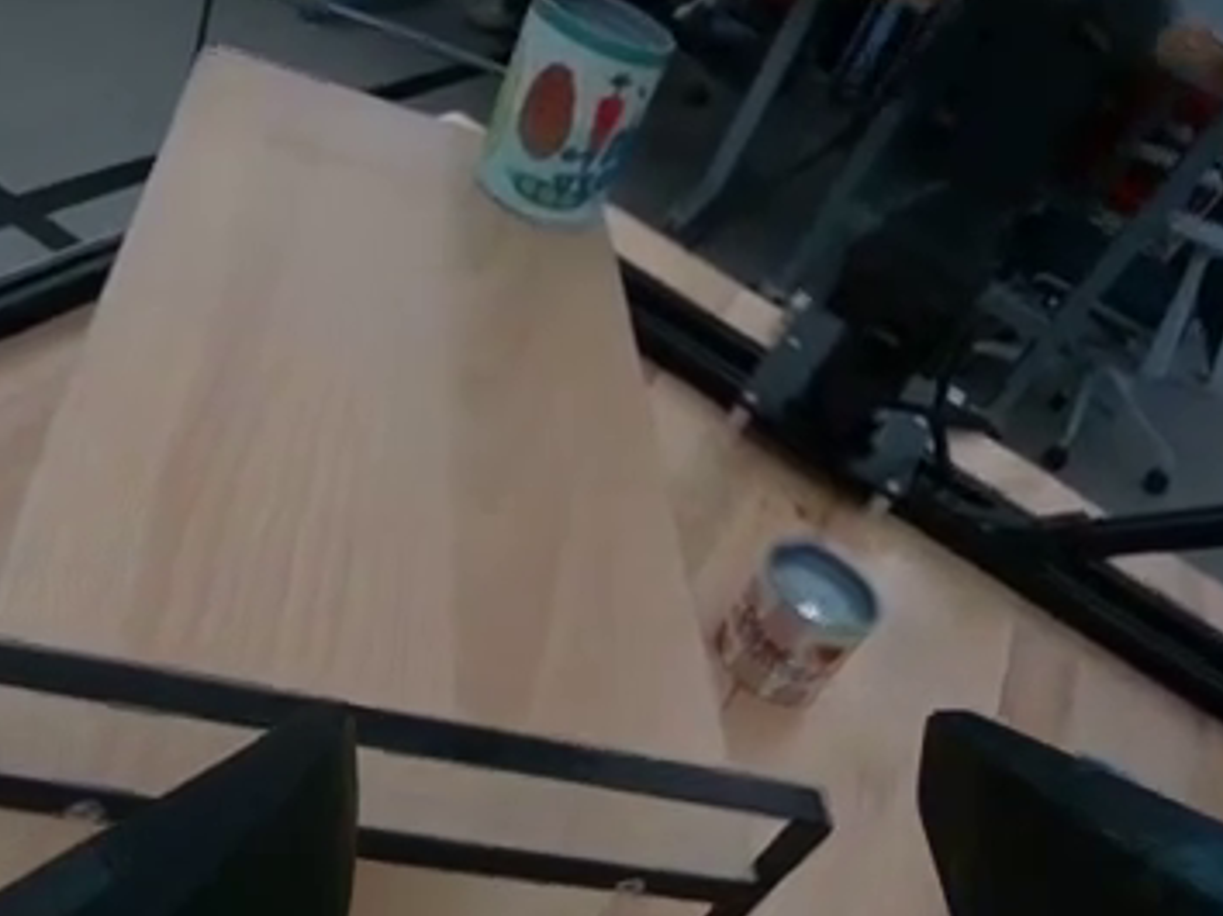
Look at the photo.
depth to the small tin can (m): 0.544
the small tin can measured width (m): 0.057
